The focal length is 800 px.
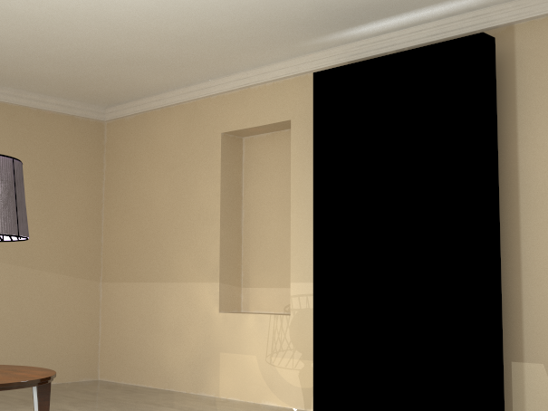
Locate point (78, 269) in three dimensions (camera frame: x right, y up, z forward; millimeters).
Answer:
(-1655, -540, 6731)

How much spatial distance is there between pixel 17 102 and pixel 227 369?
107 inches

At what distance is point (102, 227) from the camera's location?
6941 mm

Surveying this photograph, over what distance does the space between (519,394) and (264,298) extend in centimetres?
213

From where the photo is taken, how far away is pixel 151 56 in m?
5.48

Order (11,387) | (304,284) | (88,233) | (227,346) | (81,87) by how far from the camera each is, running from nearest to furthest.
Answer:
1. (11,387)
2. (304,284)
3. (227,346)
4. (81,87)
5. (88,233)

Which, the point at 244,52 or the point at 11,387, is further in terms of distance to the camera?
the point at 244,52

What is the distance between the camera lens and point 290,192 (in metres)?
5.79

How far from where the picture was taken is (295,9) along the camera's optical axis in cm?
456

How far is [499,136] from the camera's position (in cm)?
445

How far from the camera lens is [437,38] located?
186 inches

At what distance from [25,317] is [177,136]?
1888mm

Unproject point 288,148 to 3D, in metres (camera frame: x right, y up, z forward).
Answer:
(0.10, 0.42, 5.83)

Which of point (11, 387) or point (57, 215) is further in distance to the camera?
point (57, 215)

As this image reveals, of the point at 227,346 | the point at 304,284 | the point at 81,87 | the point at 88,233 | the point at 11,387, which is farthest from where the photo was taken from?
the point at 88,233

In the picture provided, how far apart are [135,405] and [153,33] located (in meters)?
2.45

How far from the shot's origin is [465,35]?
4.64 meters

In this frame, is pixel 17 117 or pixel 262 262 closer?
pixel 262 262

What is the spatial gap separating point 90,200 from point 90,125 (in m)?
0.66

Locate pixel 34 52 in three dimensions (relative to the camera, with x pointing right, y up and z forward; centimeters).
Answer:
(-163, 104, 539)

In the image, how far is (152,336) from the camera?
6359mm

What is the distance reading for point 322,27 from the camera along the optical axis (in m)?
4.87

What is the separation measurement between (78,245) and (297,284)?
2.29 meters
